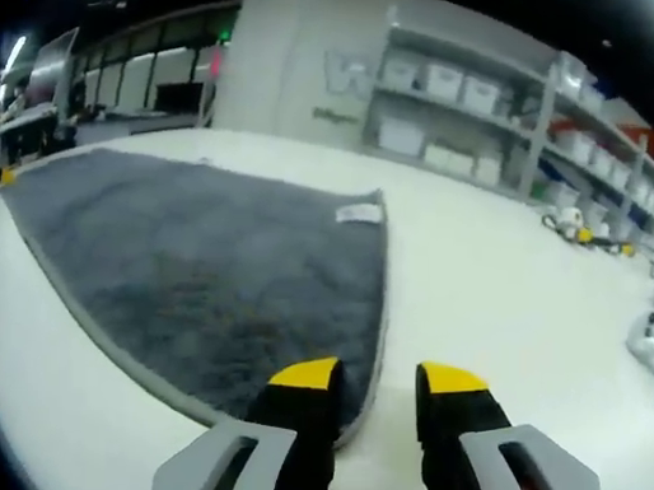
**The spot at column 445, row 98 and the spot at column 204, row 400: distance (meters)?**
It's about 2.457 meters.

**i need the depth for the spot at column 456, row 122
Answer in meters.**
Depth: 2.545 meters.

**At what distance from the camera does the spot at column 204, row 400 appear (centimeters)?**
Approximately 9.3 centimeters.

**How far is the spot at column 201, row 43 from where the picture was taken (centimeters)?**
323.8 centimeters from the camera.

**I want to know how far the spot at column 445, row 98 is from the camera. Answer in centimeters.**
Depth: 189.1 centimeters.

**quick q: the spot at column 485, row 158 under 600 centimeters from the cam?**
yes

